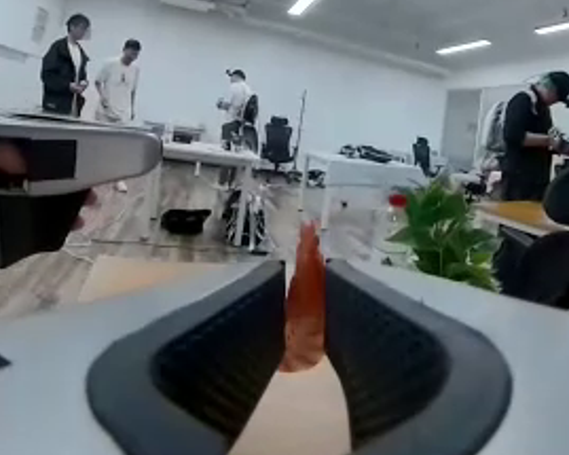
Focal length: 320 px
Estimate how far from the lens pixel (182, 255) is. Round it. Answer: 2.5m.
How far back from pixel (451, 246) is pixel (303, 34) along the optical axis? Round it. Answer: 4.4m.
Is pixel (210, 155) in front of pixel (151, 102), as seen from the camera? (yes/no) Answer: Yes.
Farther one, pixel (182, 147) or pixel (557, 60)? Answer: Pixel (557, 60).
Measure pixel (182, 255) to pixel (303, 34), straight line. Round it. Answer: 4.5m.
I want to know how far pixel (557, 60) is from pixel (451, 246). Round it. Answer: 5.6m.
Between pixel (151, 102) and pixel (182, 147), what's the distance? Round it. Answer: 3.1m.
